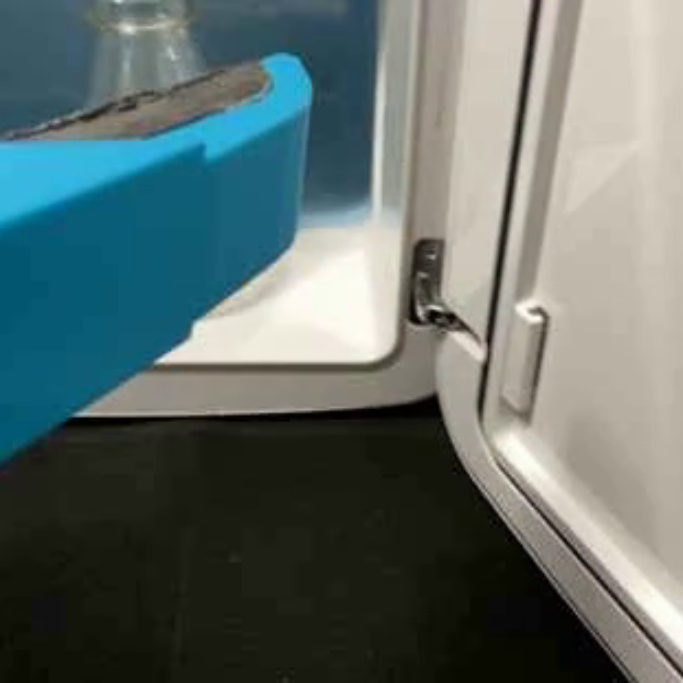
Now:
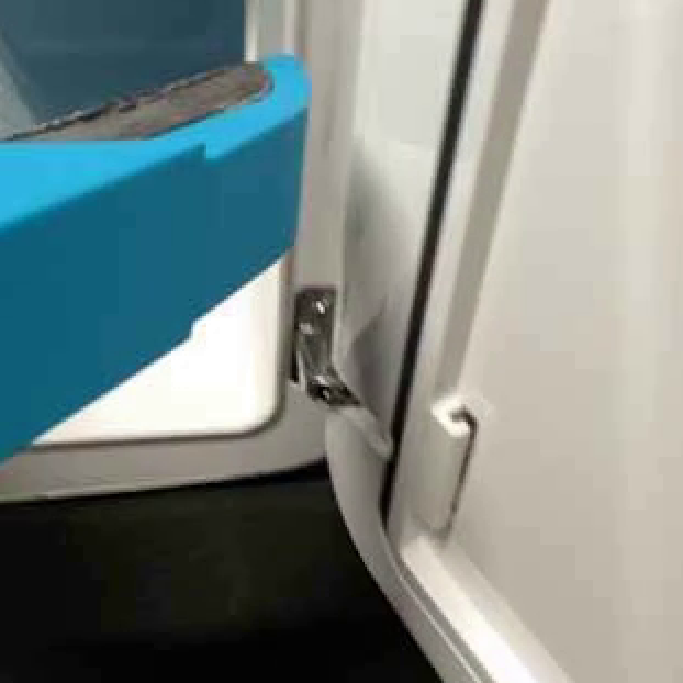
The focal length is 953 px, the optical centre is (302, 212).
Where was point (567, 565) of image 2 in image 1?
[615, 411]
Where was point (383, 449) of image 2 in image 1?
[479, 355]
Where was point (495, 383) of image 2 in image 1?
[562, 287]
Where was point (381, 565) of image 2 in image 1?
[476, 458]
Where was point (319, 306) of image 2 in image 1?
[431, 254]
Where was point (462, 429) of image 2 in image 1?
[537, 319]
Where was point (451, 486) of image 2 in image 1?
[530, 370]
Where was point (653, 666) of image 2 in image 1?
[675, 470]
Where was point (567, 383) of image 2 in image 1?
[608, 261]
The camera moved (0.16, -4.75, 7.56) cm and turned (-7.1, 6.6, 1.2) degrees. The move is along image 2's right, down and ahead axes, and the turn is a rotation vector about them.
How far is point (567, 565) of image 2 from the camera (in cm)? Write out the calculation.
Same point in image 1: (615, 411)
Lens distortion: small
Corrected for the turn = (615, 411) rotated by (7.1, -6.6, -1.2) degrees = (496, 281)
Disparity in y = 281 - 565 = -284 px
Pixels from centre = 281 - 212 = 69 px
Depth = (focal length × move down - pixels from centre × move ahead) / disparity = (953 × (-4.75) - 69 × 7.56) / (-284) = (-4526.75 - 521.64) / (-284) = -5048.39 / (-284) = 17.8 cm
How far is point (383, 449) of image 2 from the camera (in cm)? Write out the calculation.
Same point in image 1: (479, 355)
Lens distortion: small
Corrected for the turn = (479, 355) rotated by (7.1, -6.6, -1.2) degrees = (368, 232)
Disparity in y = 232 - 449 = -217 px
Pixels from centre = 232 - 212 = 20 px
Depth = (focal length × move down - pixels from centre × move ahead) / disparity = (953 × (-4.75) - 20 × 7.56) / (-217) = (-4526.75 - 151.2) / (-217) = -4677.95 / (-217) = 21.6 cm
